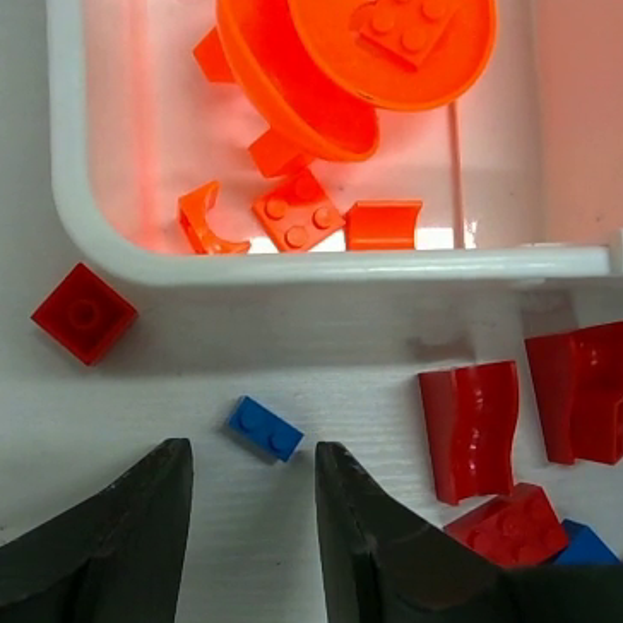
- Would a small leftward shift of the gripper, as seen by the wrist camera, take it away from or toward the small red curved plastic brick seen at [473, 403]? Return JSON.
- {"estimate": "away from"}
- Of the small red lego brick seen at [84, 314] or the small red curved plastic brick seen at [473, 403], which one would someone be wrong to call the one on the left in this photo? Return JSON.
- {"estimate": "the small red curved plastic brick"}
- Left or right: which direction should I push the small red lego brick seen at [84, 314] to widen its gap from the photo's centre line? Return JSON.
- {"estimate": "left"}
